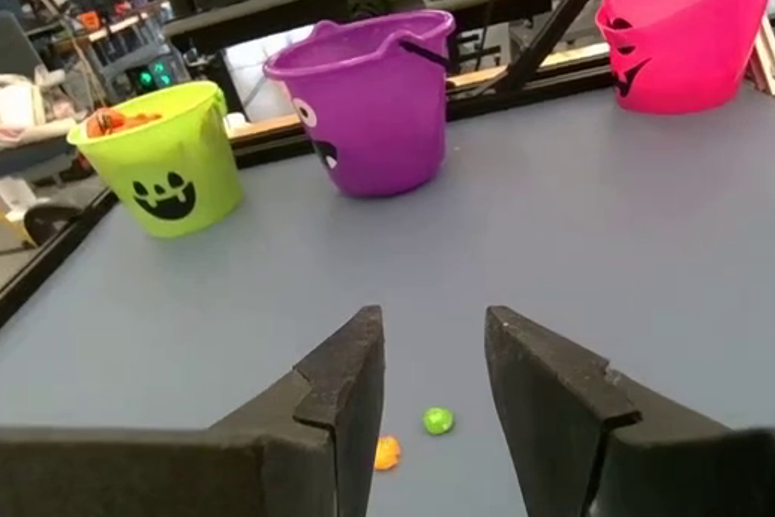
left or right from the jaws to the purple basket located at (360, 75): Left.
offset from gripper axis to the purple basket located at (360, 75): 3.4 centimetres left, 5.5 centimetres up.
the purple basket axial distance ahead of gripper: 28.6 centimetres.
